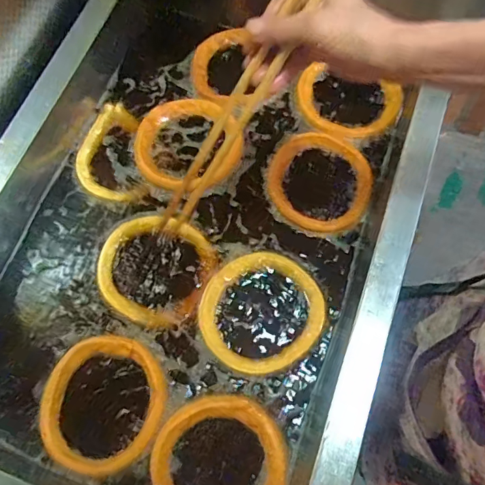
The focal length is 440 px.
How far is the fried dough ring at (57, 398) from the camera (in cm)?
55.1
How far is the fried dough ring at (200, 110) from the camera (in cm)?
67.8
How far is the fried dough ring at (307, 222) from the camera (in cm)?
64.7
